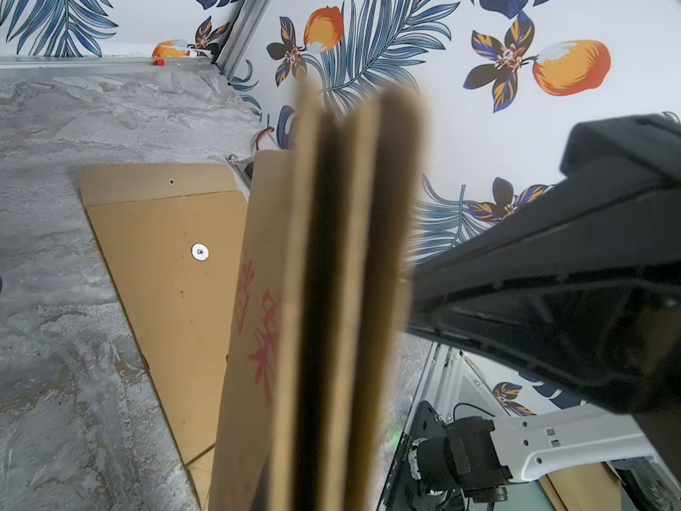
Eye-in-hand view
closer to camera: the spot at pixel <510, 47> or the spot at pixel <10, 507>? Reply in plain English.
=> It's the spot at pixel <10, 507>.
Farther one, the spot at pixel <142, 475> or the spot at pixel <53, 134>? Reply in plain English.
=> The spot at pixel <53, 134> is more distant.
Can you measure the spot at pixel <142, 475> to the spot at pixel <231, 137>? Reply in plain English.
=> That's roughly 51.7 centimeters.
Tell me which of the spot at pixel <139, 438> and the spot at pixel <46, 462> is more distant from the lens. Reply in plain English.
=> The more distant is the spot at pixel <139, 438>.
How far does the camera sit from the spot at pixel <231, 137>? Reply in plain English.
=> I'd say 62.6 centimeters.
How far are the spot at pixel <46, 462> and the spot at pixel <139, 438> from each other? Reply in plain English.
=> approx 7.3 centimeters
